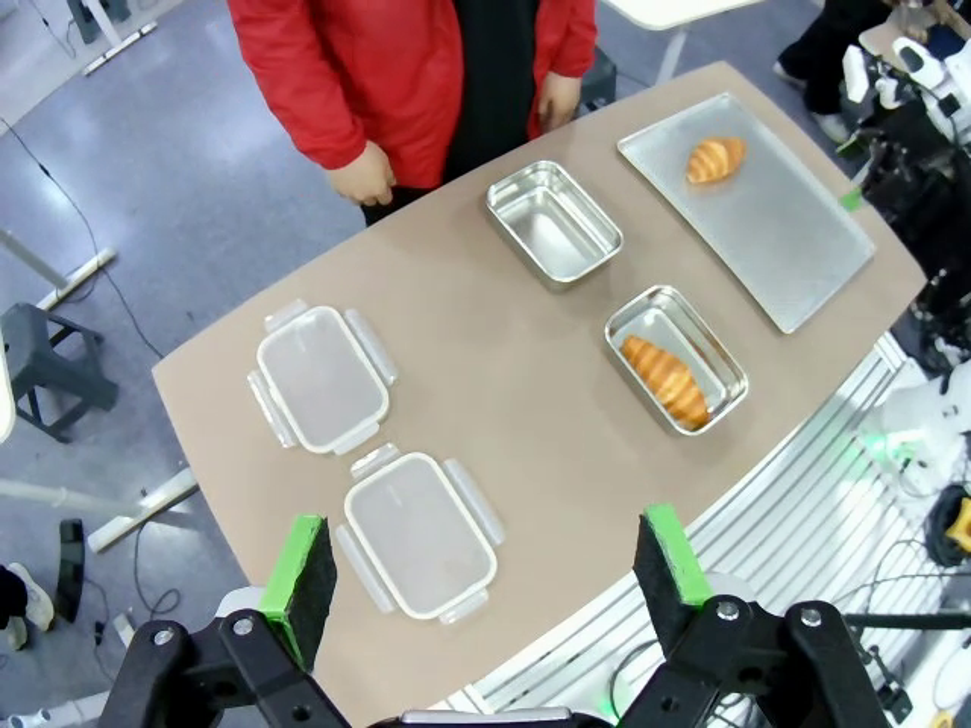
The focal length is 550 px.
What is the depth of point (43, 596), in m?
1.28
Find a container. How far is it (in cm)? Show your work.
Pixel: (554, 226)
Endpoints: (512, 175), (593, 271)
Size in pixels = √((593 − 512)² + (271 − 175)²) = 126 px
Real size ≈ 18.2 cm
Distance from the camera = focal length × real size ÷ size in pixels = 550 × 18.2 ÷ 126 = 79.4 cm
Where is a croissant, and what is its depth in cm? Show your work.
Pixel: (665, 375)
Endpoints: (636, 337), (705, 423)
Size in pixels = √((705 − 636)² + (423 − 337)²) = 110 px
Real size ≈ 14.6 cm
Distance from the camera = focal length × real size ÷ size in pixels = 550 × 14.6 ÷ 110 = 73.0 cm
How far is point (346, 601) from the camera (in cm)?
62.0
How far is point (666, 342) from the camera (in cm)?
72.8
